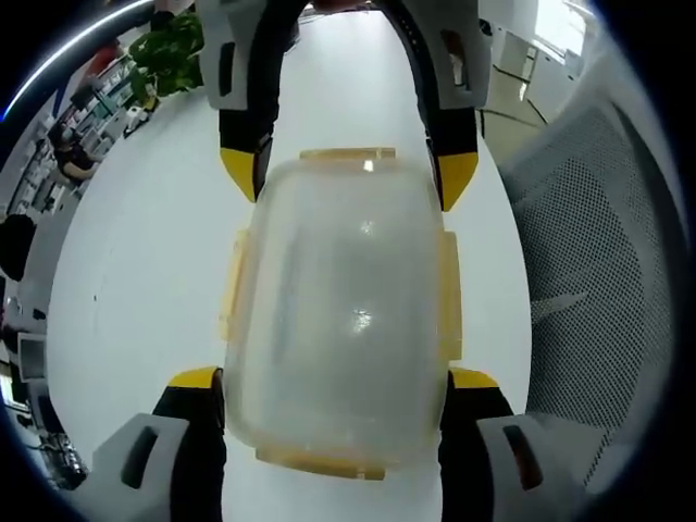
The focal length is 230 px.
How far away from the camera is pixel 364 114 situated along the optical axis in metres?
0.256

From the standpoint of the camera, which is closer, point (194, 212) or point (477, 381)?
point (477, 381)

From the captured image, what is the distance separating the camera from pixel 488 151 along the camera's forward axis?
216 mm

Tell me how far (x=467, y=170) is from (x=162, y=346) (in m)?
0.299

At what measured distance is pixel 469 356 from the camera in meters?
0.148

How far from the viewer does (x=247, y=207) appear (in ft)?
0.729

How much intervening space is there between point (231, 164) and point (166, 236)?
8.12 inches

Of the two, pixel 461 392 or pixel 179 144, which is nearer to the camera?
pixel 461 392

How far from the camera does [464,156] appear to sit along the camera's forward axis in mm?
86

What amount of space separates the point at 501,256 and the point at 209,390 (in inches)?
9.03

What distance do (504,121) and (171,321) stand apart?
7.182 feet

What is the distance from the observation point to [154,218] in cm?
24.8

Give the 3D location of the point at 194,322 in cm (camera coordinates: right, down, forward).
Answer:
(-14.4, 5.8, 18.4)

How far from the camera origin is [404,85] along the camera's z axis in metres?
0.282

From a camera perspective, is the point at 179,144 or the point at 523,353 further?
the point at 179,144

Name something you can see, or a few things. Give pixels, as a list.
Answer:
- white table [140, 283]
- clear plastic container [337, 305]
- green plant [164, 48]
- grey mesh chair [592, 271]

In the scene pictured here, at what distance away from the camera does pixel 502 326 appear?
0.151 m

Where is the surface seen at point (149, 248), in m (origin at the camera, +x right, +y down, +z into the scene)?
(-0.260, -0.019, 0.229)
